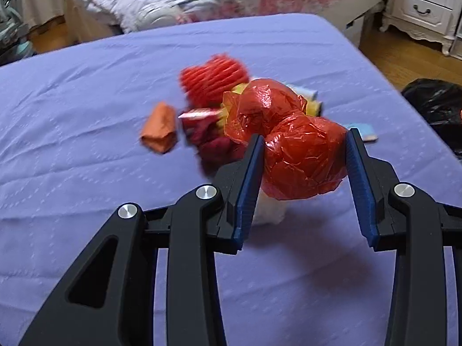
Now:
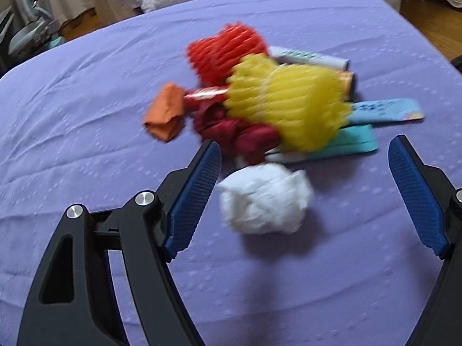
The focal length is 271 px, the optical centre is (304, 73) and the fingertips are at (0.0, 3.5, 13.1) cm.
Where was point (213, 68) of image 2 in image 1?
[205, 92]
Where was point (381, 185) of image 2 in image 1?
[341, 191]
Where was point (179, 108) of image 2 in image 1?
[173, 125]
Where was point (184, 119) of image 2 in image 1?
[177, 134]
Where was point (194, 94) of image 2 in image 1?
[189, 114]
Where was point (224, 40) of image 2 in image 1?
[217, 70]
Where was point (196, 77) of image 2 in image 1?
[186, 99]
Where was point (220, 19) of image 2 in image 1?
[203, 46]
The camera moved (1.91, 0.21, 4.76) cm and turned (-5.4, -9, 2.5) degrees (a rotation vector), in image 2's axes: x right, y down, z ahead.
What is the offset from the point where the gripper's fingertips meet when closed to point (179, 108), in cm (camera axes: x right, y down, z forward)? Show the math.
Same point in image 1: (173, 125)
Lens distortion: too large to triangulate
Depth by eye ≈ 20.6 cm
Right of the camera ≈ -10.3 cm
Down from the camera ≈ 2.9 cm
From the fingertips = (right, down, depth) - fingertips = (-10.3, 2.9, 20.6) - (0.0, 3.5, 13.1) = (-10.3, -0.6, 7.5) cm
Between the fingers? no
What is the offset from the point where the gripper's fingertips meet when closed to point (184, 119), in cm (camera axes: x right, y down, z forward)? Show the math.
Same point in image 1: (177, 134)
Lens distortion: too large to triangulate
Depth by eye ≈ 20.6 cm
Right of the camera ≈ -9.9 cm
Down from the camera ≈ 3.8 cm
From the fingertips = (right, down, depth) - fingertips = (-9.9, 3.8, 20.6) - (0.0, 3.5, 13.1) = (-9.9, 0.3, 7.5) cm
Between the fingers? no
